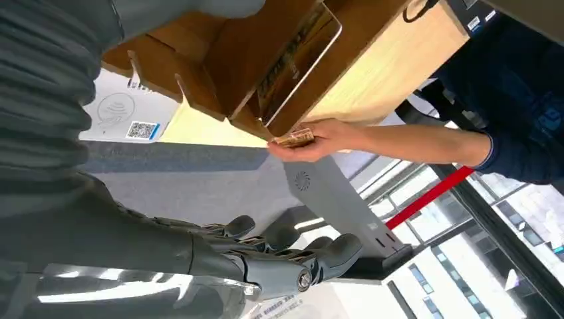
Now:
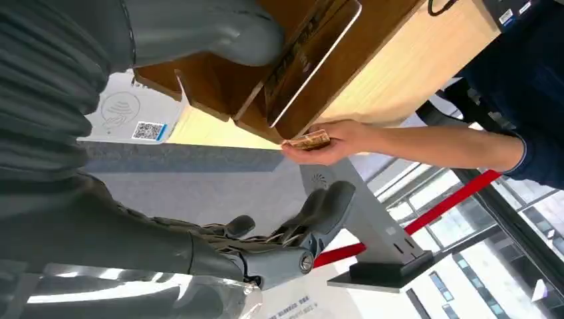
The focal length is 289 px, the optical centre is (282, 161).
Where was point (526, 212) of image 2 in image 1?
[499, 206]
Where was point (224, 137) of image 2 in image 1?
[213, 136]
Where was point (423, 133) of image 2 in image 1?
[403, 132]
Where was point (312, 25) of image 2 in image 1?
[300, 38]
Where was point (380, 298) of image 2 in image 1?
[363, 293]
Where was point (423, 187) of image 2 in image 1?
[403, 184]
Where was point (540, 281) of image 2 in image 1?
[512, 271]
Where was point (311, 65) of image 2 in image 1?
[300, 73]
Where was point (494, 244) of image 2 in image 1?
[470, 237]
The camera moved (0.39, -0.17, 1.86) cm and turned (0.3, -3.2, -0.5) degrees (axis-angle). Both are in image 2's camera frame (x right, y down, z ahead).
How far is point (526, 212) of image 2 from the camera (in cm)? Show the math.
Match in image 1: (499, 206)
Lens distortion: small
With the camera's turn undone = (499, 206) rotated by (-0.3, 3.2, 0.5) degrees = (525, 212)
Parallax in x = 525 - 526 = -1 px, too small to triangulate
Depth: about 313.8 cm
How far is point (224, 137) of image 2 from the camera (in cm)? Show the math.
Match in image 1: (213, 136)
Lens distortion: small
With the camera's turn undone = (213, 136) rotated by (-0.3, 3.2, 0.5) degrees = (230, 137)
Parallax in x = 230 - 224 = 6 px, too small to triangulate
Depth: about 35.8 cm
